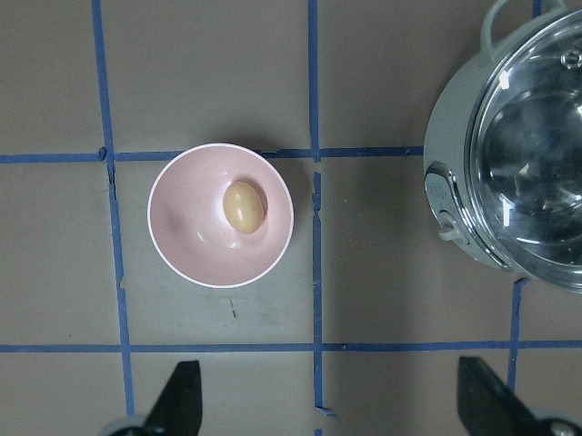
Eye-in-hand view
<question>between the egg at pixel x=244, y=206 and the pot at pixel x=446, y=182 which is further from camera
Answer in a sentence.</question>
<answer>Ranking the egg at pixel x=244, y=206 and the pot at pixel x=446, y=182 by depth, the farther comes out as the egg.</answer>
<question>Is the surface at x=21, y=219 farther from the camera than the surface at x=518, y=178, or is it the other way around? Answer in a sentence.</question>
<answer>Given the surface at x=21, y=219 and the surface at x=518, y=178, the farther one from the lens is the surface at x=21, y=219.</answer>
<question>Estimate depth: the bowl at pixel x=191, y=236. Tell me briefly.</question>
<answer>The bowl at pixel x=191, y=236 sits 48.4 centimeters from the camera.</answer>
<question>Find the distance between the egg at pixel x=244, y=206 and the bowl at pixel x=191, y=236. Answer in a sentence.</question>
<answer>Measured in 3D, the distance from the egg at pixel x=244, y=206 to the bowl at pixel x=191, y=236 is 7.7 centimeters.</answer>
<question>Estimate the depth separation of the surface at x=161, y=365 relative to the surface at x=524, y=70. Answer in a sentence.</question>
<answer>Along the optical axis, the surface at x=161, y=365 is offset behind the surface at x=524, y=70 by 17.3 centimeters.</answer>
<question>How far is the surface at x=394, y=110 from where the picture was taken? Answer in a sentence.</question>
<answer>The surface at x=394, y=110 appears at a camera distance of 47.3 centimeters.</answer>
